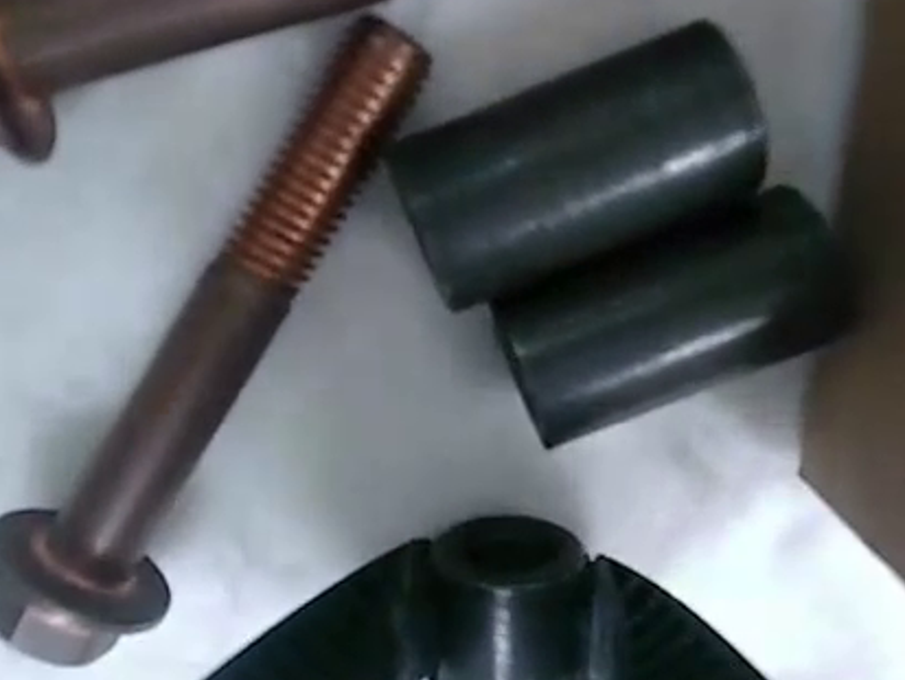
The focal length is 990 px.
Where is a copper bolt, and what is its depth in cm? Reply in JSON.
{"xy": [73, 586], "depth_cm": 10.5}
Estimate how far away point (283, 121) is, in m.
0.103
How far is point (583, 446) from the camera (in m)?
0.119
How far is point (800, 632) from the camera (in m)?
0.131
